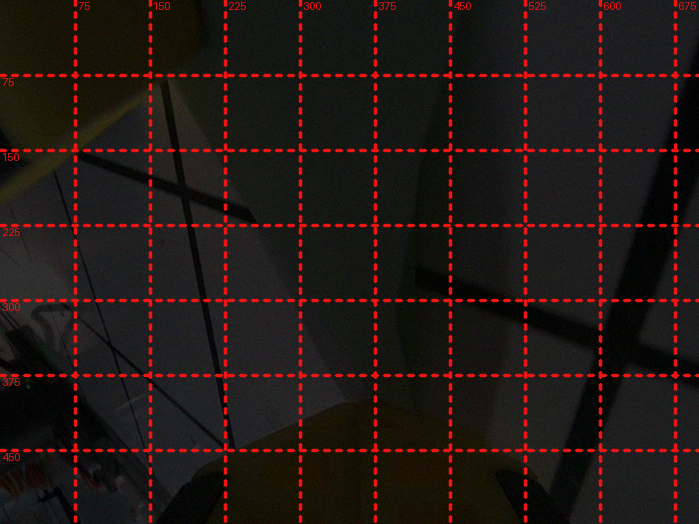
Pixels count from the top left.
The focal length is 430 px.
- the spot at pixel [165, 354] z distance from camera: 167 mm
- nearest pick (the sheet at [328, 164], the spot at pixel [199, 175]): the sheet at [328, 164]
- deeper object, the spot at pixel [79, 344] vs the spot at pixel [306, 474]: the spot at pixel [79, 344]
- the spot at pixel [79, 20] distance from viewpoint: 65 mm
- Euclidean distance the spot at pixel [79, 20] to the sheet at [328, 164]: 44 mm
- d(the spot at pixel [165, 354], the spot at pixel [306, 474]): 117 mm
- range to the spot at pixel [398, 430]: 76 mm
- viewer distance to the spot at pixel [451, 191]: 62 mm
